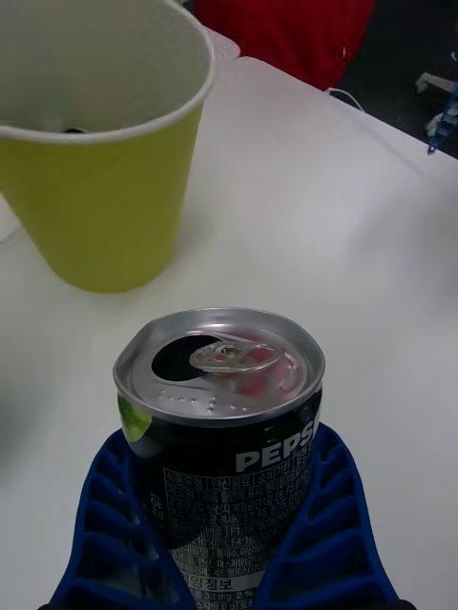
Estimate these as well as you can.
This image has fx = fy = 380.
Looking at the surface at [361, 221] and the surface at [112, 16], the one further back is the surface at [361, 221].
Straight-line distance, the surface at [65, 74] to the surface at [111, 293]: 9 in.
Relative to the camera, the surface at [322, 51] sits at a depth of 29 in.
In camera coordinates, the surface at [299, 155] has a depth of 23 in.
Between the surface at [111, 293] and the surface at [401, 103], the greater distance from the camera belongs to the surface at [401, 103].
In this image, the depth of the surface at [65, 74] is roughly 14 in.
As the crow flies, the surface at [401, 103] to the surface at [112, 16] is 89 in.
